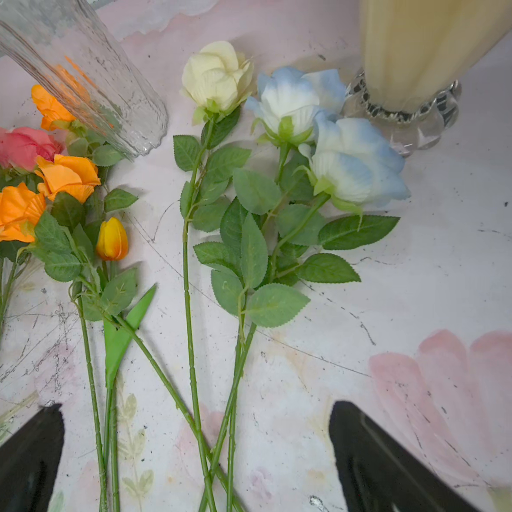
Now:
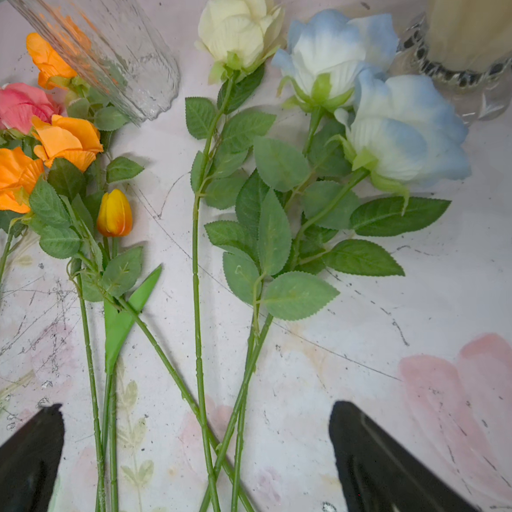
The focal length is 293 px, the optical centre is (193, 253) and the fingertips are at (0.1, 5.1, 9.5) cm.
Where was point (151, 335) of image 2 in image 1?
[147, 350]
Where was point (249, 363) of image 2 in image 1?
[237, 369]
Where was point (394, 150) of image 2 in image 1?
[347, 177]
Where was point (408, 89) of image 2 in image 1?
[353, 128]
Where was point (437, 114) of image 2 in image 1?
[377, 148]
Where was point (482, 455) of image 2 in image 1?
[444, 439]
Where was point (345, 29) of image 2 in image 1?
[301, 81]
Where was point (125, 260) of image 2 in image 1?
[121, 281]
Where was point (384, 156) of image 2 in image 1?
[339, 183]
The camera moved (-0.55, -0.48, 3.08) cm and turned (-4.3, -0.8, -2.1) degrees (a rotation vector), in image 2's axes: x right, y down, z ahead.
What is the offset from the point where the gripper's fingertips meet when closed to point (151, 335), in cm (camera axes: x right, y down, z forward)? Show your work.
Same point in image 1: (147, 350)
Lens distortion: small, but non-square pixels can throw off triangulation
Estimated depth ≈ 28.1 cm
Right of the camera ≈ -4.0 cm
Down from the camera ≈ 7.4 cm
From the fingertips = (right, down, depth) − fingertips = (-4.0, 7.4, 28.1) − (0.1, 5.1, 9.5) = (-4.1, 2.3, 18.6) cm
Between the fingers? no
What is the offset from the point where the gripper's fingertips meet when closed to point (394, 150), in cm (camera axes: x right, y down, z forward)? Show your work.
Same point in image 1: (347, 177)
Lens distortion: small
Corrected for the turn = (347, 177) rotated by (4.3, 0.8, 2.1) degrees = (359, 158)
Parallax in x = 359 − 394 = -35 px
Pixels from centre = 359 − 193 = 166 px
Depth = (focal length × move right − pixels from centre × move ahead) ÷ parallax = (293 × (-0.55) − 166 × 3.08) ÷ (-35) = (-161.15 − 511.28) ÷ (-35) = -672.43 ÷ (-35) = 19.2 cm
Right of the camera ≈ 13.2 cm
Down from the camera ≈ -6.3 cm
From the fingertips = (right, down, depth) − fingertips = (13.2, -6.3, 19.2) − (0.1, 5.1, 9.5) = (13.1, -11.4, 9.7) cm
Between the fingers? no
